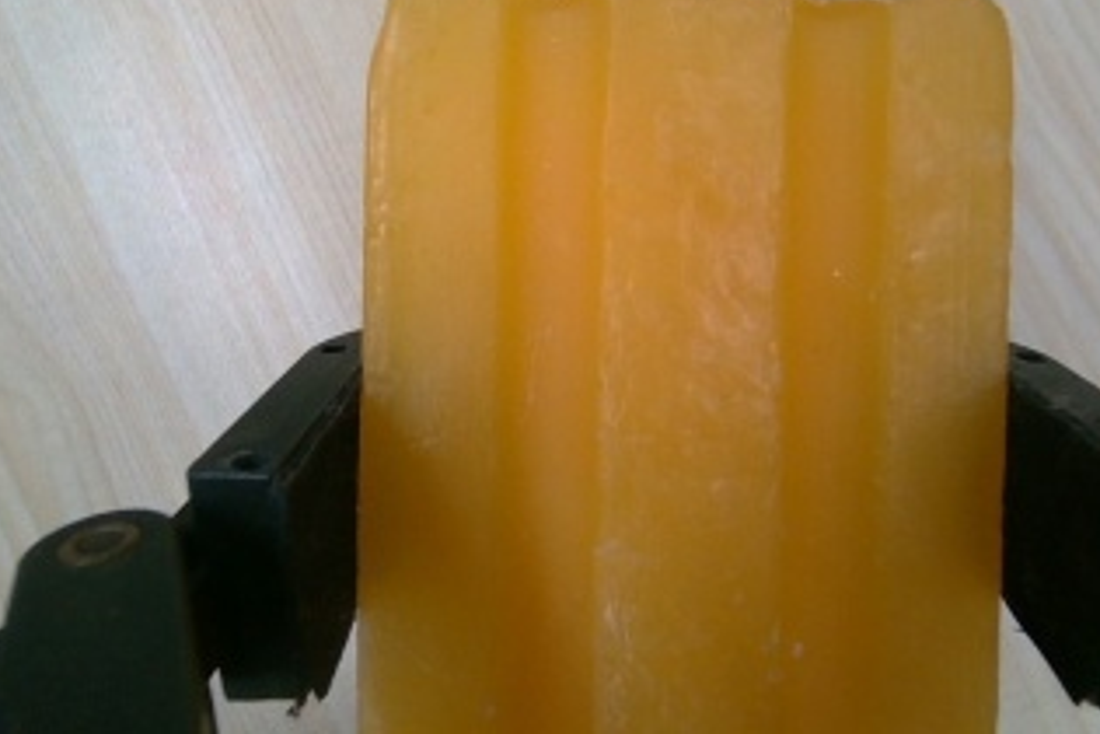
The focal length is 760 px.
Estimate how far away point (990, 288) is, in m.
0.076
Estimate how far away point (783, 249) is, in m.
0.075
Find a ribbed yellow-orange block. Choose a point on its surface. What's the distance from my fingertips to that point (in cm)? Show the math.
Where the fingertips would meet: at (652, 358), depth ≈ 11.2 cm
Ribbed yellow-orange block: at (682, 326), depth ≈ 7.5 cm
Ahead = object depth - fingertip depth = 7.5 - 11.2 = -3.7 cm
Right of the fingertips ≈ 0.0 cm
Down from the fingertips ≈ -0.5 cm
Total distance = sqrt(ahead^2 + right^2 + down^2) = sqrt((-3.7)^2 + 0.0^2 + (-0.5)^2) = 3.7 cm
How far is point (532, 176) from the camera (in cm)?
7.6
